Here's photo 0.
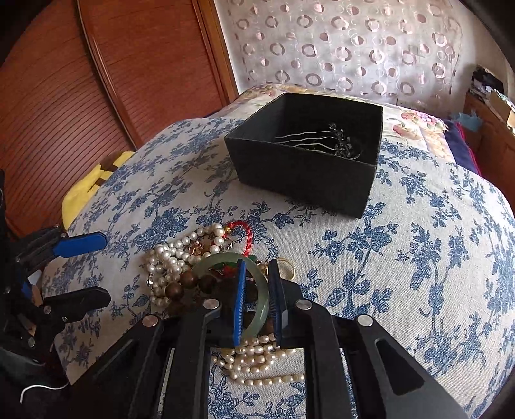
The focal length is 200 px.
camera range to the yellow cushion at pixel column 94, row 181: 481mm
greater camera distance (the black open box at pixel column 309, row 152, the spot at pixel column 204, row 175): the spot at pixel column 204, row 175
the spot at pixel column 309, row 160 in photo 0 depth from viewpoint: 135mm
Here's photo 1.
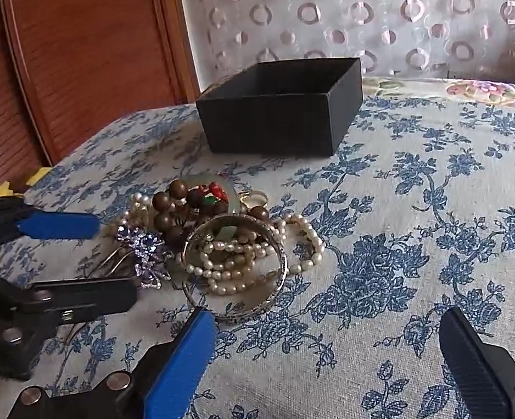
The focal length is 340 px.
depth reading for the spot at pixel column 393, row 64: 1877mm
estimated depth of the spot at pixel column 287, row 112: 268mm
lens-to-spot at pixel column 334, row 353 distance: 142mm
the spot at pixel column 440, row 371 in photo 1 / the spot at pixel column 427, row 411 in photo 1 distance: 20mm
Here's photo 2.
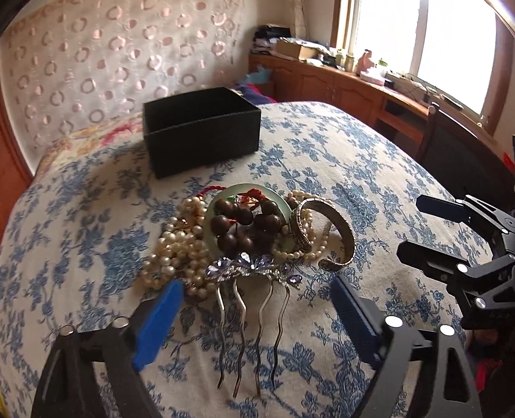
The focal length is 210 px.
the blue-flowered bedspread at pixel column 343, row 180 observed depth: 231mm
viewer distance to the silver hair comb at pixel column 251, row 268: 130mm
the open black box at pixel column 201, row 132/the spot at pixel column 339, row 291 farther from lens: the open black box at pixel column 201, row 132
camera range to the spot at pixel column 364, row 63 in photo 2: 1126mm
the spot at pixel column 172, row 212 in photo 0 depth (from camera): 205mm
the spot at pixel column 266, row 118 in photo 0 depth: 205mm
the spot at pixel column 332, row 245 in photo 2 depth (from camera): 171mm
